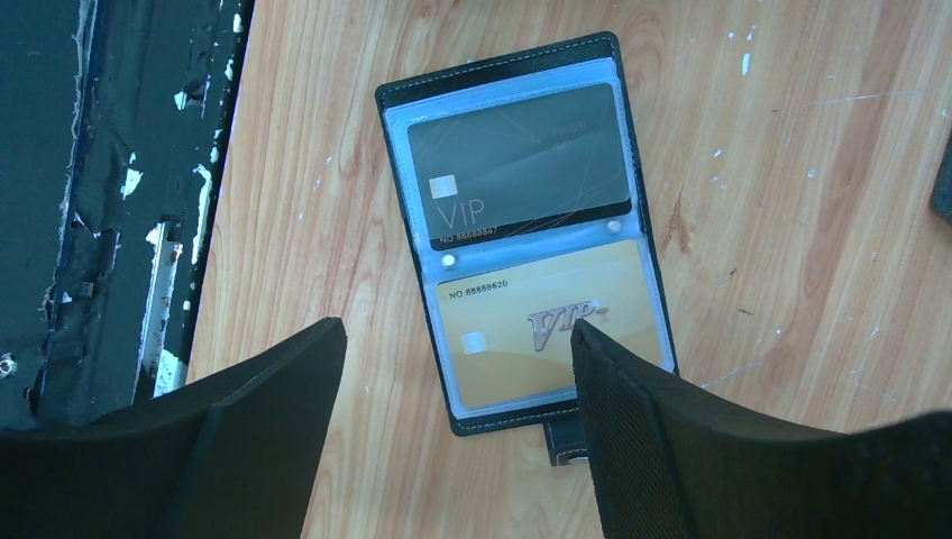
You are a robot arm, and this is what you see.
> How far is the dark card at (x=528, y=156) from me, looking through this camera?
About 19.9 centimetres.
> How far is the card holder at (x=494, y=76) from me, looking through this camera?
About 19.9 centimetres.
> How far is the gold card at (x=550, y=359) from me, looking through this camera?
About 20.0 centimetres.
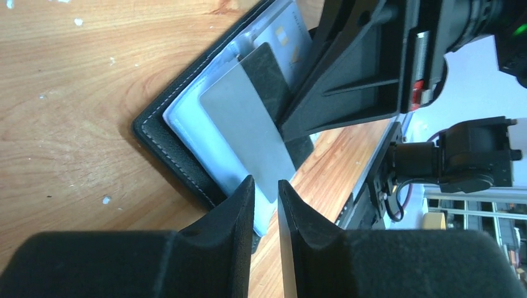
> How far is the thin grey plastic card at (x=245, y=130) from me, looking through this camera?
About 14.8 centimetres.
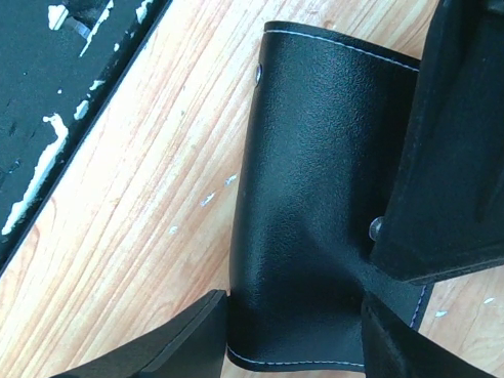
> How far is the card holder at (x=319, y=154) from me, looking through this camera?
About 13.0 centimetres.
